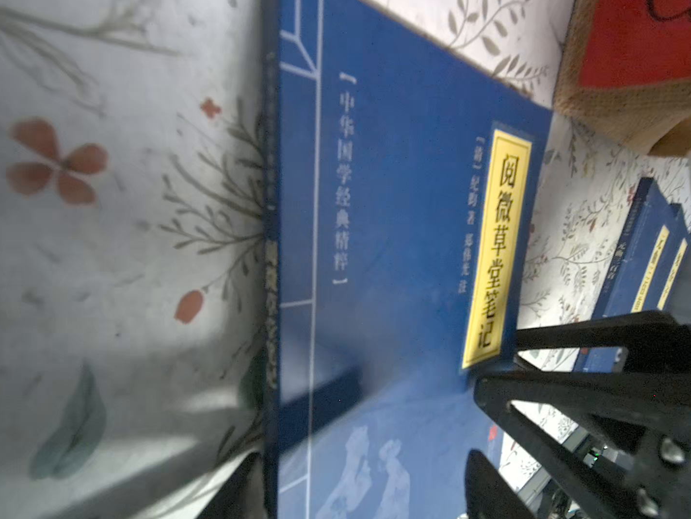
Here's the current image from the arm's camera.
<question>hand right of the blue book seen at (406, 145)? True or false?</question>
<answer>False</answer>
<question>what vertical direction in the picture gets the gripper away from the yellow label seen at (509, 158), down or up?</question>
<answer>Down</answer>
<question>Alignment check: must the yellow label move left or right in the picture to be in line with the fixed gripper?</question>
<answer>Left</answer>
